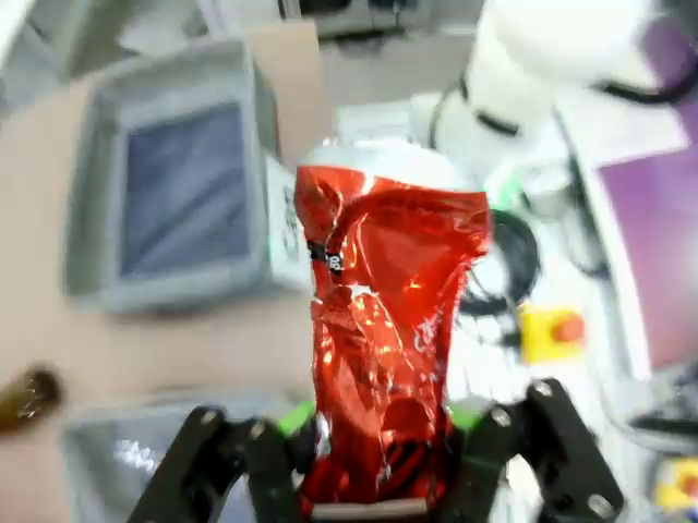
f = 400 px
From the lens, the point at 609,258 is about 49.9 cm away.
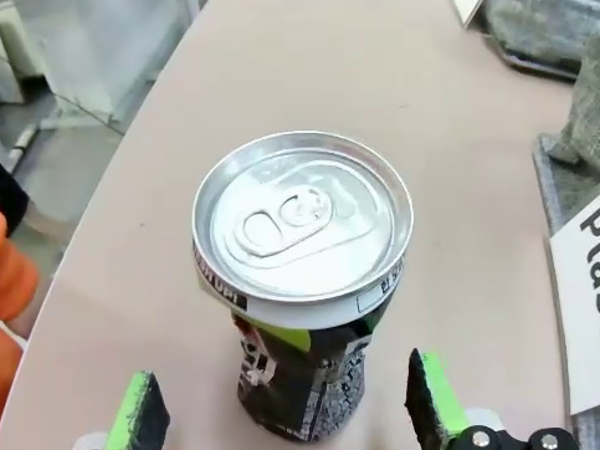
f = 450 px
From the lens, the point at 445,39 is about 39.4 cm away.
